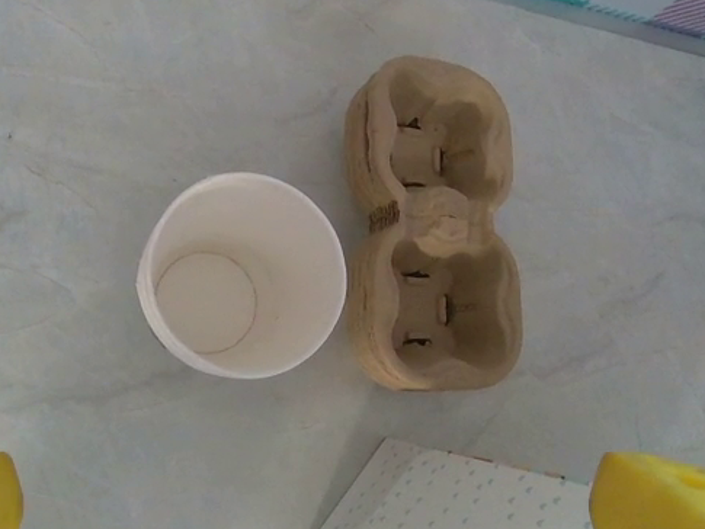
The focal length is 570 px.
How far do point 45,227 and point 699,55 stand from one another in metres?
0.676

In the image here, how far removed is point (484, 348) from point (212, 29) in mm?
296

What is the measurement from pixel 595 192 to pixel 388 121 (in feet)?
0.884

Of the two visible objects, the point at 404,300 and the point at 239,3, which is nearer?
the point at 404,300

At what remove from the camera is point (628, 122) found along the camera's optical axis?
579 mm

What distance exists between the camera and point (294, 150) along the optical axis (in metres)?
0.420

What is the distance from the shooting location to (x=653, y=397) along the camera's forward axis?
52.1 centimetres

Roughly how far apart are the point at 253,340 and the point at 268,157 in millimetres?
145

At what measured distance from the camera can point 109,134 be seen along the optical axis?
365 mm

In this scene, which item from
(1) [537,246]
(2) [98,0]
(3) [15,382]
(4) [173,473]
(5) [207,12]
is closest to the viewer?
(3) [15,382]

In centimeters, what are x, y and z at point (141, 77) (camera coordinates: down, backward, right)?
(-12.9, -38.2, -14.6)

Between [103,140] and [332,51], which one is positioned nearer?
[103,140]

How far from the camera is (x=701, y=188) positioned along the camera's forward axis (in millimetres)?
604

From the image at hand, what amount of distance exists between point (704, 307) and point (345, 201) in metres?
0.379

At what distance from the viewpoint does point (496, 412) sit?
0.450m

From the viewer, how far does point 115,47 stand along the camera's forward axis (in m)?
0.378

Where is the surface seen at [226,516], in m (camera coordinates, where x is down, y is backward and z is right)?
(0.158, -0.350, -0.079)

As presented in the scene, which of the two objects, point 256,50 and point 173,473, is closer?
point 173,473

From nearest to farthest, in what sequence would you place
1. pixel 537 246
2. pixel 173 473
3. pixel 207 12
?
pixel 173 473 < pixel 207 12 < pixel 537 246

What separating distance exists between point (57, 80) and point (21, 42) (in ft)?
0.108

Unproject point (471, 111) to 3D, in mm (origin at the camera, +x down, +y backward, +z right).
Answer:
(-107, -407, 82)

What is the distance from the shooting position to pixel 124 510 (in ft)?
1.070

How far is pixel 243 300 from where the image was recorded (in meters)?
0.361
